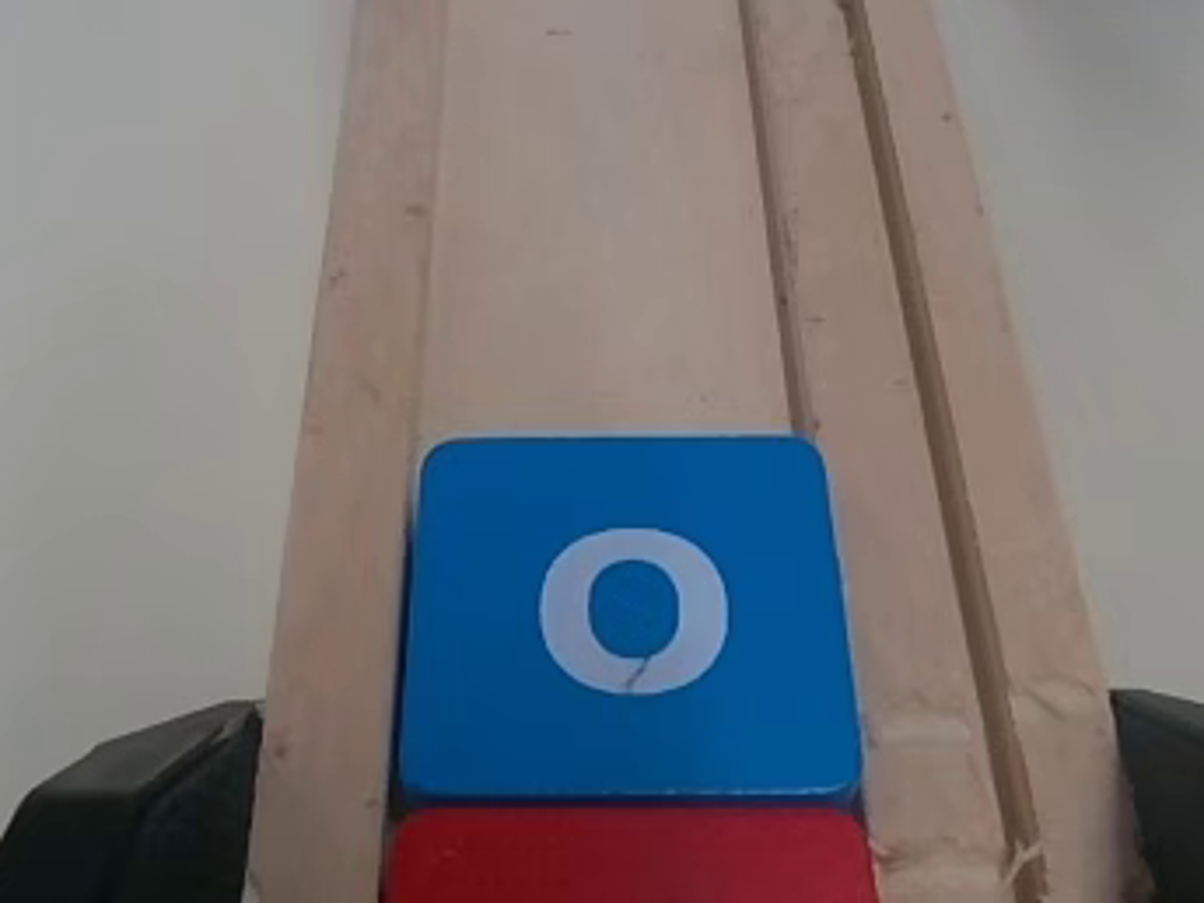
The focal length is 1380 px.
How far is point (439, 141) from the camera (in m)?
0.131
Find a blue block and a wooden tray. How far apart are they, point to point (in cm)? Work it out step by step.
Blue block: pixel (624, 596), depth: about 9.6 cm
Wooden tray: pixel (656, 190), depth: about 12.7 cm
Difference in the image plane: about 3.8 cm
Depth difference = 12.7 - 9.6 = 3.1 cm
Total distance = sqrt(difference in the image plane^2 + depth difference^2) = sqrt(3.8^2 + 3.1^2) = 4.9 cm
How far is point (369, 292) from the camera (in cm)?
11.9
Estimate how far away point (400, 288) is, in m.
0.119
